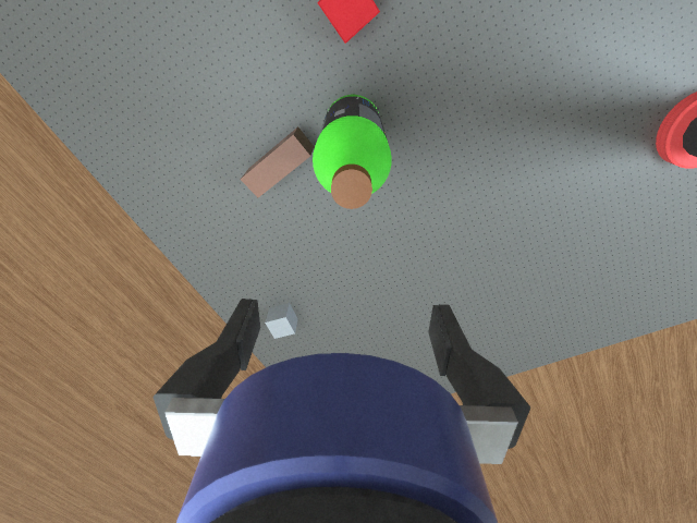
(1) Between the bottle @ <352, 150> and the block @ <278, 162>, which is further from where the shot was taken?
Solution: block
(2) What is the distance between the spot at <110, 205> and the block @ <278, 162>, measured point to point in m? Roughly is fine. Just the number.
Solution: 1.15
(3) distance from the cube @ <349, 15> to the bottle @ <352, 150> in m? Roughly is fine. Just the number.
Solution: 0.17
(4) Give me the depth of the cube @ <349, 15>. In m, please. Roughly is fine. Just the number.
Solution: 0.36
